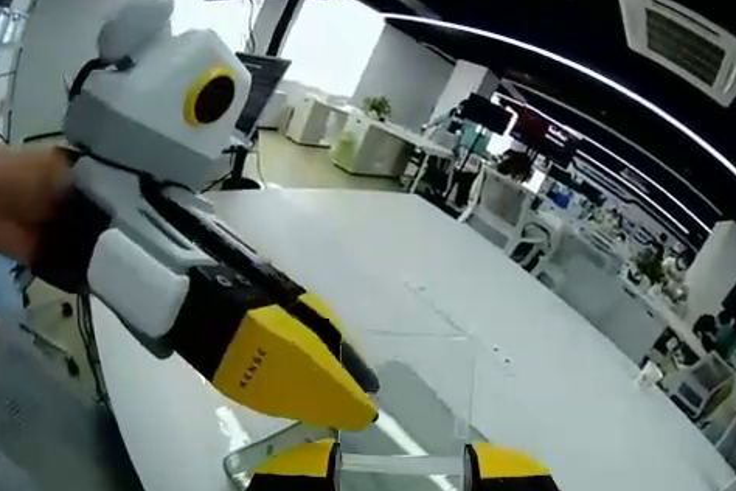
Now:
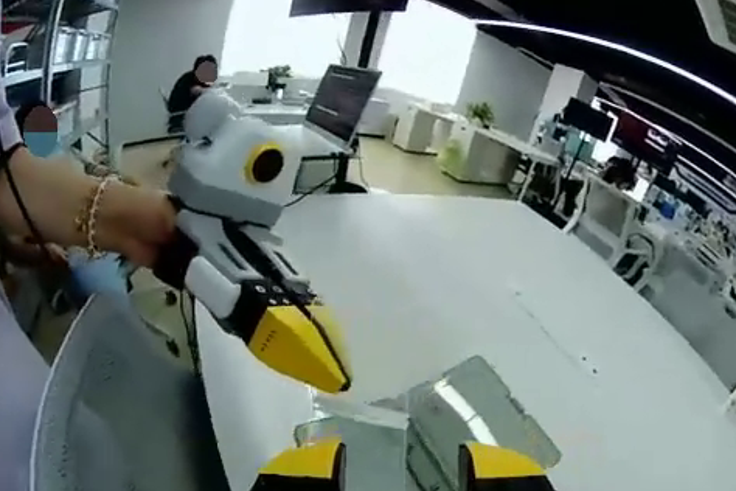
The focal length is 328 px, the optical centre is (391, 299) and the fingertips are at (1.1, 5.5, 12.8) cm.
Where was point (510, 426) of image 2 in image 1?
[441, 428]
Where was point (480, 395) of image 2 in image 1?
[405, 399]
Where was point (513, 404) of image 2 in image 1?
[440, 405]
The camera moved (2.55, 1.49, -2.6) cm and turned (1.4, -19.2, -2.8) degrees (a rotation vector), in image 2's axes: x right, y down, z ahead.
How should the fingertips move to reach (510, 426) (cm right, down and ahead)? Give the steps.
Same point in image 1: (441, 428)
Lens distortion: too large to triangulate
Depth by eye: about 33.0 cm
Right of the camera: about 13.3 cm
Down from the camera: about 14.2 cm
Offset = (right, down, depth) - fingertips = (13.3, 14.2, 33.0) - (1.1, 5.5, 12.8) = (12.2, 8.7, 20.2) cm
If I closed now, would that point be between the fingertips? no
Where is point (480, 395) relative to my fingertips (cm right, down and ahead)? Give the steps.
Same point in image 1: (405, 399)
Lens distortion: too large to triangulate
Depth by eye: about 36.2 cm
Right of the camera: about 10.5 cm
Down from the camera: about 11.2 cm
Offset = (right, down, depth) - fingertips = (10.5, 11.2, 36.2) - (1.1, 5.5, 12.8) = (9.4, 5.7, 23.4) cm
If I closed now, would that point be between the fingertips? no
